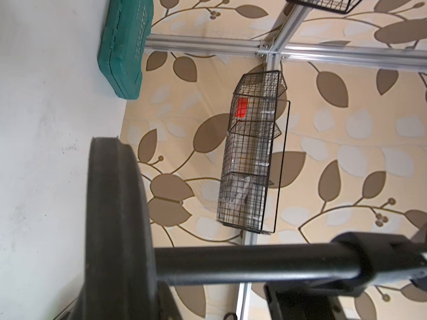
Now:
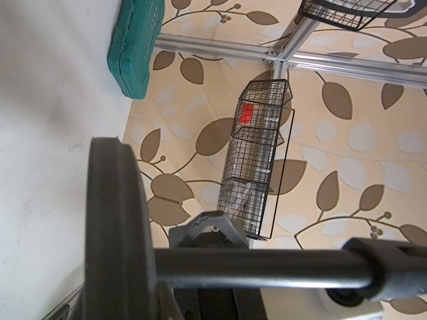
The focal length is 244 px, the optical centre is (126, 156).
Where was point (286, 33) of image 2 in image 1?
[276, 25]
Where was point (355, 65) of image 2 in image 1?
[348, 53]
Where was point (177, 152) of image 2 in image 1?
[175, 151]
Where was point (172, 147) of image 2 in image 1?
[170, 147]
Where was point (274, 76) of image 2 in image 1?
[268, 69]
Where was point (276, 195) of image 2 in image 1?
[276, 188]
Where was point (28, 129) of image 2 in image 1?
[17, 130]
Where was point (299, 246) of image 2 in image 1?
[304, 239]
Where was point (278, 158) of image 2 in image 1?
[276, 151]
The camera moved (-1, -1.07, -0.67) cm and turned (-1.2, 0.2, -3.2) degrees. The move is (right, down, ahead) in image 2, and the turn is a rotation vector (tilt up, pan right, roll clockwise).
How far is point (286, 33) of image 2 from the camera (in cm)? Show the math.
In image 1: (276, 25)
Lens distortion: small, but non-square pixels can throw off triangulation
Depth ≈ 65.8 cm
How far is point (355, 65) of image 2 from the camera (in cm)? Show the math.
In image 1: (348, 53)
Lens distortion: small, but non-square pixels can throw off triangulation
Depth ≈ 68.4 cm
